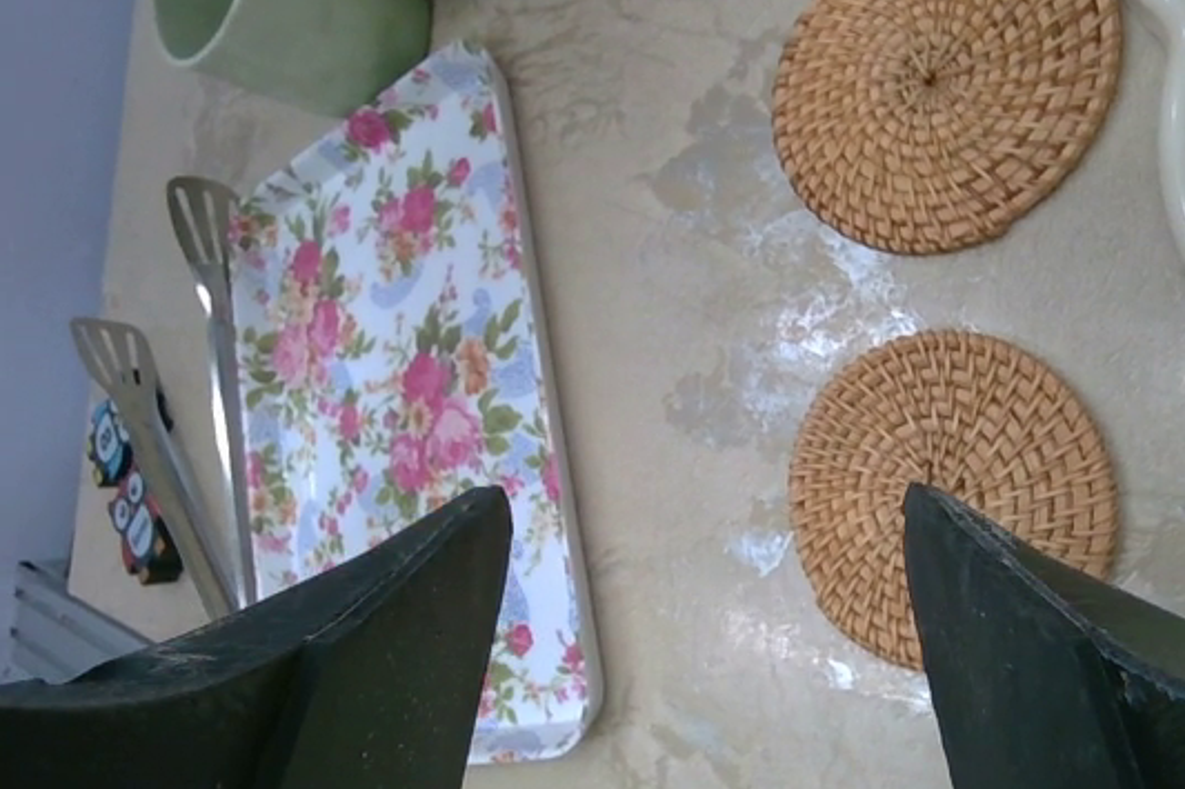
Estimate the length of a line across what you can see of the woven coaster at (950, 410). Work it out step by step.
Real size ≈ 9.5 cm
Edge pixels: (802, 555), (1087, 415)
Size in pixels = sqrt((1087 - 802)^2 + (555 - 415)^2) = 318 px
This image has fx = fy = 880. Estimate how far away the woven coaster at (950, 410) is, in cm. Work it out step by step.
Distance from the camera = focal length * real size / size in pixels = 880 * 9.5 / 318 = 26.3 cm
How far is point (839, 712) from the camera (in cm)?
27.3
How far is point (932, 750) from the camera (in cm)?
25.5
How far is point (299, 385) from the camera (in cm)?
44.8
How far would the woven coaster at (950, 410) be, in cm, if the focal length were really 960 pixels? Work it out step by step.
Distance from the camera = focal length * real size / size in pixels = 960 * 9.5 / 318 = 28.7 cm
